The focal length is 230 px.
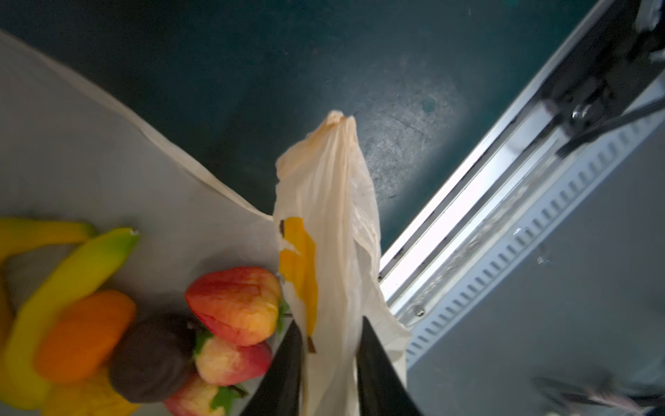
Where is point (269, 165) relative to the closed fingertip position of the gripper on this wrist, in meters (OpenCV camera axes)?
(-0.047, -0.078, 0.085)

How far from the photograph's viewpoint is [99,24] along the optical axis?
13.9 cm

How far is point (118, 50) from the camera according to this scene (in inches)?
5.70

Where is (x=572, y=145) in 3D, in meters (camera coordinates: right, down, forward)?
(0.207, -0.046, 0.197)

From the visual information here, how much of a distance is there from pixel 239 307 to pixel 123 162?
0.129 m

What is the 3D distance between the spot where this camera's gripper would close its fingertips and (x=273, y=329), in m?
0.081

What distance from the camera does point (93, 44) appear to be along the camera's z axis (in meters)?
0.142

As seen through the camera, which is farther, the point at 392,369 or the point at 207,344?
the point at 207,344

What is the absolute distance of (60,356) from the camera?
13.3cm

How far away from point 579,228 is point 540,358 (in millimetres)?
184

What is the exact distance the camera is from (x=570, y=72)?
180 millimetres

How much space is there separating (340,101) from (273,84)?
4.9cm

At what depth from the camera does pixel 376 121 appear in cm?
18.0

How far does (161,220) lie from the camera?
0.184m

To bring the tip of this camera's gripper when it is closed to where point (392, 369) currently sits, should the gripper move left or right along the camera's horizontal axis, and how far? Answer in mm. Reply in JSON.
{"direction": "right", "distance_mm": 18}

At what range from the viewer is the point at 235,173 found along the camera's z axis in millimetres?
179

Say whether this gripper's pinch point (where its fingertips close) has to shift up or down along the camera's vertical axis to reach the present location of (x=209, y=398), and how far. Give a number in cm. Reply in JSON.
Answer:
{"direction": "down", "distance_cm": 7.7}

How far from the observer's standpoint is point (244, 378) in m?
0.161

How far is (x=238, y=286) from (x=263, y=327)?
0.101ft

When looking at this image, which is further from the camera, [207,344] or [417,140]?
[417,140]

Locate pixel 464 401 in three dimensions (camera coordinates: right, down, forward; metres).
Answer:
(0.188, 0.259, 0.323)

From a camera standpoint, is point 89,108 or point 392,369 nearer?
point 392,369

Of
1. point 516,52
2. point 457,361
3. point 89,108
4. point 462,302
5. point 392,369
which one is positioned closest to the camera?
point 392,369

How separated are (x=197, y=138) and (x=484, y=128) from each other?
0.225 metres

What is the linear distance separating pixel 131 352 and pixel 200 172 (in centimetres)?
11.6

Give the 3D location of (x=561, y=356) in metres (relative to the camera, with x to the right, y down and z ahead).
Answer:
(0.315, 0.194, 0.314)

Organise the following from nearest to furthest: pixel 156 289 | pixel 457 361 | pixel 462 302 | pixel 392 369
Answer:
pixel 392 369 → pixel 156 289 → pixel 462 302 → pixel 457 361
